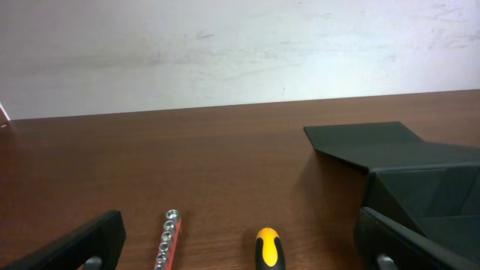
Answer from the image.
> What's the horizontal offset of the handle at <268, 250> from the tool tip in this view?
Around 28 millimeters to the right.
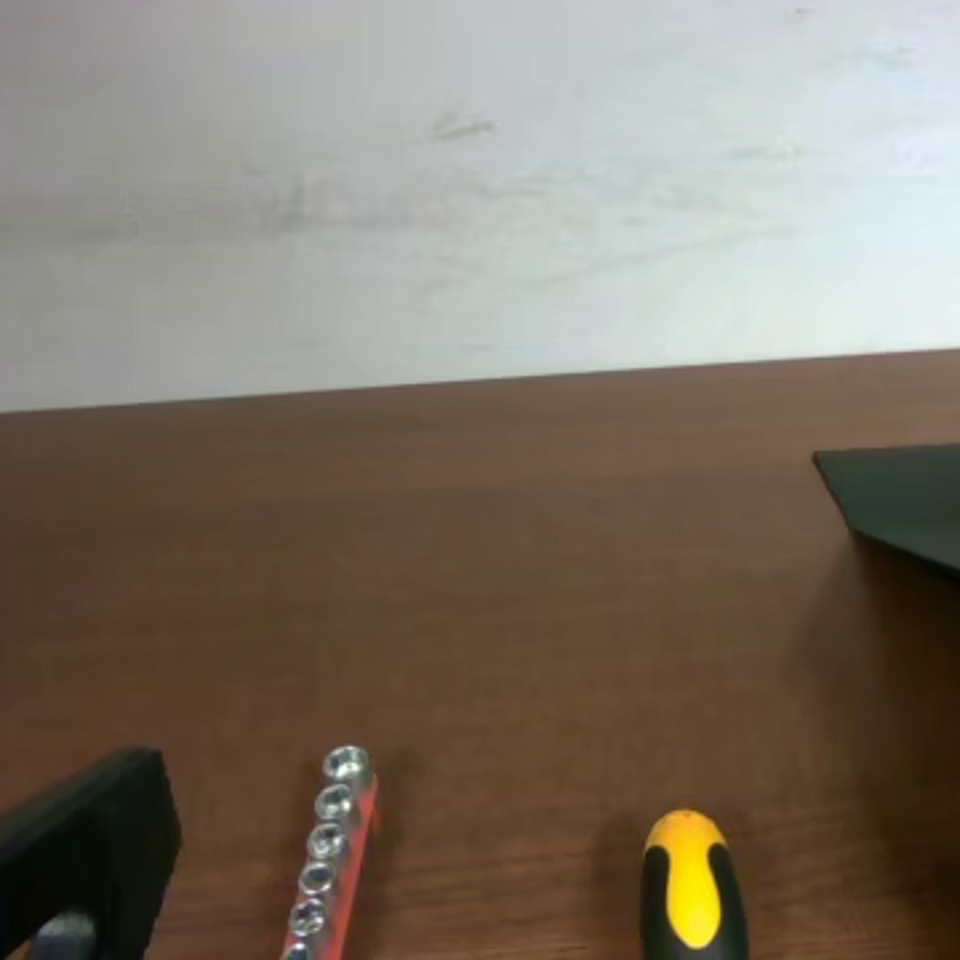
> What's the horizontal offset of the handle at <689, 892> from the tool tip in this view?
Around 28 millimeters to the right.
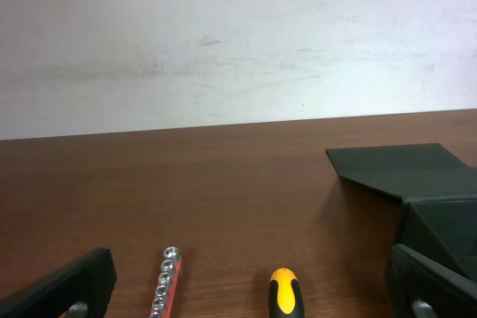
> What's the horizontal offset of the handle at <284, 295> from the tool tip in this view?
Around 28 millimeters to the right.
